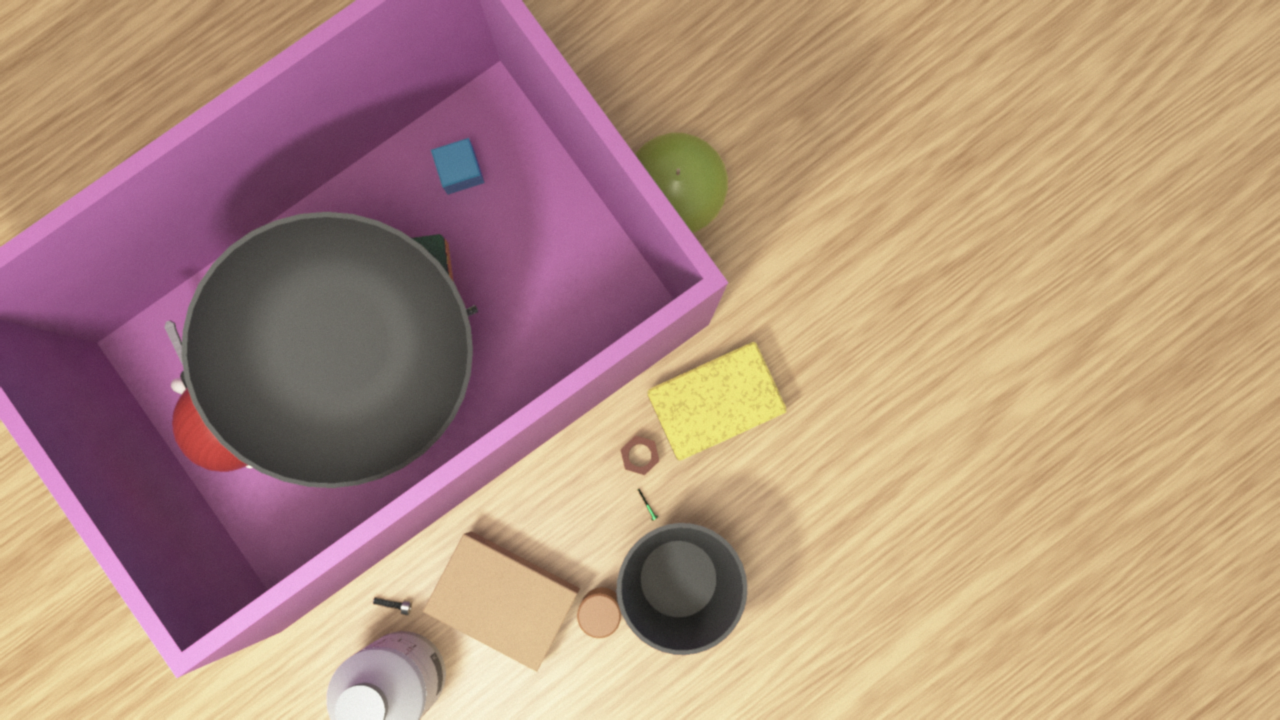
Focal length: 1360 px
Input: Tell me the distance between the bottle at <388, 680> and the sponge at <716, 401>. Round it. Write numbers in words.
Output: Twenty-nine centimetres.
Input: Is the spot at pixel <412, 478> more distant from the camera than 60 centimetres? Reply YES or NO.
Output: YES.
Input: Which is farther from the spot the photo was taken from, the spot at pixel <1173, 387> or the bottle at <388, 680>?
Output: The spot at pixel <1173, 387>.
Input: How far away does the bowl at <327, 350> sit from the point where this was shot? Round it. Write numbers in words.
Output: Eighty-six centimetres.
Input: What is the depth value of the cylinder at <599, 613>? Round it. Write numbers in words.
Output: Ninety-two centimetres.
